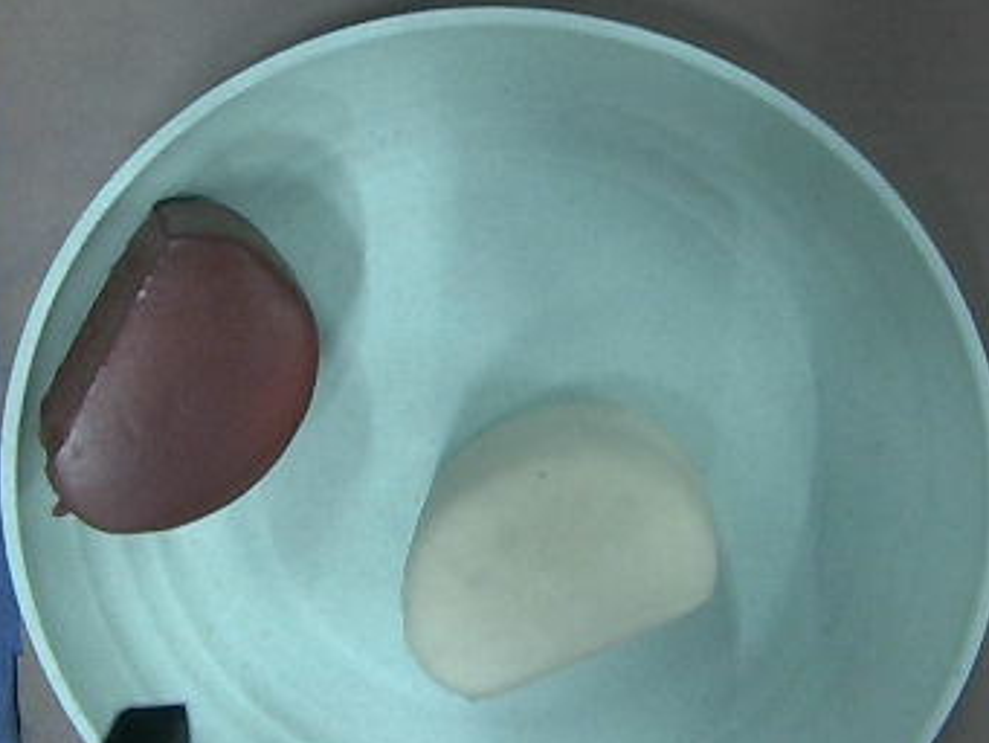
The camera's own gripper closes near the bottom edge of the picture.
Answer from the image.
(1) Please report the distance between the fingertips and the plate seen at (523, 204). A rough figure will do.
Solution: 0.13 m
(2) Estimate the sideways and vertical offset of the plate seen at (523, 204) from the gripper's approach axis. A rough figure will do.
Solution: left by 0.01 m, up by 0.05 m
